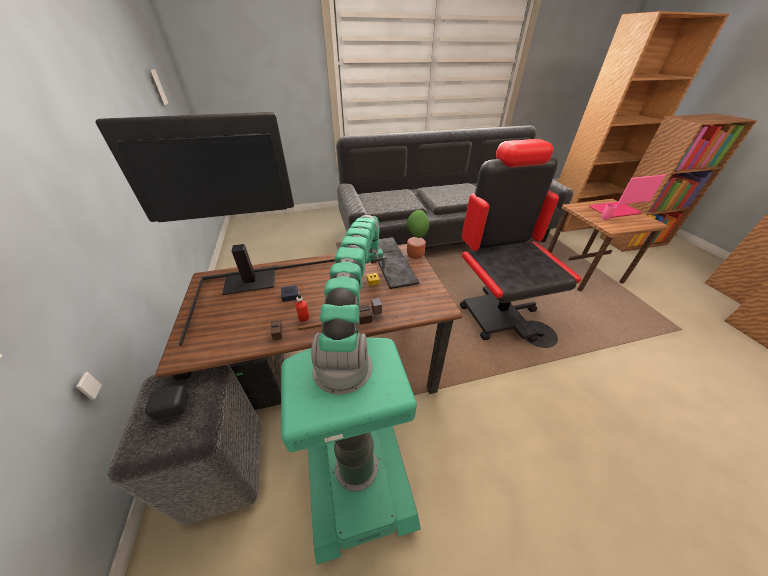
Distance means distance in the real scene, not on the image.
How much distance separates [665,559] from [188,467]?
2.044m

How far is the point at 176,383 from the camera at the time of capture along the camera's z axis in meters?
1.254

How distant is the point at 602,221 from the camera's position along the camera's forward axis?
2.453 m

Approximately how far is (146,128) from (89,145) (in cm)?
75.2

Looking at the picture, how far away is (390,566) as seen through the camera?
4.233 feet

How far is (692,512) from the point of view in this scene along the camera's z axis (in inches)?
56.87

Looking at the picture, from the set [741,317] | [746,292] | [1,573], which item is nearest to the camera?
[1,573]

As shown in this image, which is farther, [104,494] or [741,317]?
[741,317]

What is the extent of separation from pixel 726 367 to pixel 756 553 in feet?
4.069

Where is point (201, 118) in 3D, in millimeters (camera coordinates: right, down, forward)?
(-688, -639, 1116)

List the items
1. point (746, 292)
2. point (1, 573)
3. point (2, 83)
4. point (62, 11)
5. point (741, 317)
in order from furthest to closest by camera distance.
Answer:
point (746, 292) → point (741, 317) → point (62, 11) → point (2, 83) → point (1, 573)

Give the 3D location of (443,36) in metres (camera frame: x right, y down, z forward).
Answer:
(0.636, -2.688, 3.163)

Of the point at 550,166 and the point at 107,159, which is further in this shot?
the point at 550,166

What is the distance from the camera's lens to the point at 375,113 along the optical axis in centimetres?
345.5

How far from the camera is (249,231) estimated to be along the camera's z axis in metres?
3.542

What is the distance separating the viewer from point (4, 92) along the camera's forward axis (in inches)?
43.36

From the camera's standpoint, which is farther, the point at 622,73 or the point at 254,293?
the point at 622,73

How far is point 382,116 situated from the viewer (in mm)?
3442

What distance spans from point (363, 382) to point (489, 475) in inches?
45.57

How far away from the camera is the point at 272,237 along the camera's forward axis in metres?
3.437

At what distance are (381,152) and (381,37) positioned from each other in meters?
1.186

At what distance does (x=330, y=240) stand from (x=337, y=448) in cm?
256.4

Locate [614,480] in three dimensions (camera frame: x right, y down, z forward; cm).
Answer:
(120.6, 100.7, 154.8)
